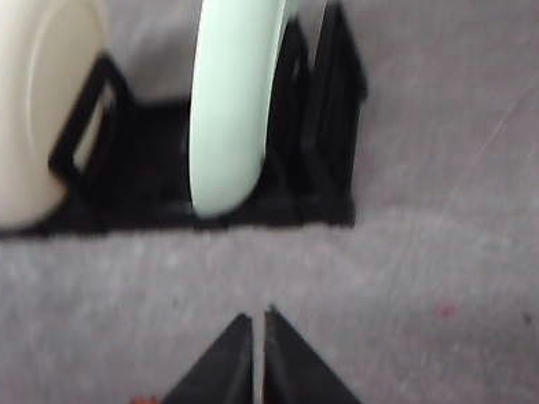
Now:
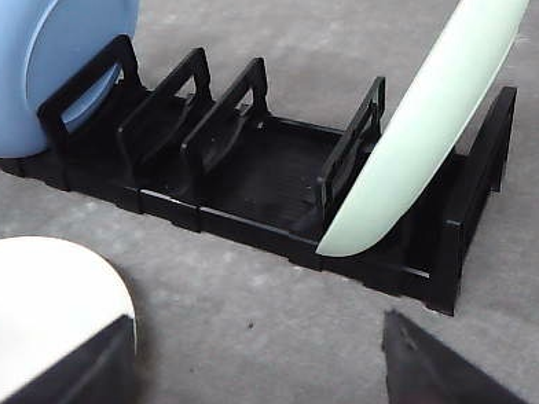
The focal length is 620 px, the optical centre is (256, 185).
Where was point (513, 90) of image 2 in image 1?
[335, 4]
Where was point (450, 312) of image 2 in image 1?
[351, 222]
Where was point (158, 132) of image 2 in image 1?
hidden
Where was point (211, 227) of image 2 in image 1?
[115, 226]
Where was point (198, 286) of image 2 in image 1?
[118, 286]
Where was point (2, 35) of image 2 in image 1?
out of view
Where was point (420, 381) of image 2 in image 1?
on the gripper
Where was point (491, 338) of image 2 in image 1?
[392, 234]
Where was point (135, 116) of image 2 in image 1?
out of view
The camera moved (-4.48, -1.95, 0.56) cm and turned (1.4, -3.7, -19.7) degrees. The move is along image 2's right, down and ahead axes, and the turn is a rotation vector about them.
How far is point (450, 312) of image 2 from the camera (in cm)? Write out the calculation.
Match in image 1: (351, 222)
Lens distortion: small
With the camera's turn undone = (351, 222) rotated by (-1.4, 3.7, 19.7) degrees = (371, 275)
Disparity in x = 371 − 450 = -79 px
Pixels from centre = 371 − 256 = 115 px
Depth = (focal length × move right − pixels from centre × move ahead) ÷ disparity = (620 × (-4.48) − 115 × 0.56) ÷ (-79) = (-2777.6 − 64.4) ÷ (-79) = -2842 ÷ (-79) = 36.0 cm
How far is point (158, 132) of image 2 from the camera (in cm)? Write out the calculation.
Match in image 1: hidden, so can't triangulate
Depth ≈ 47.9 cm
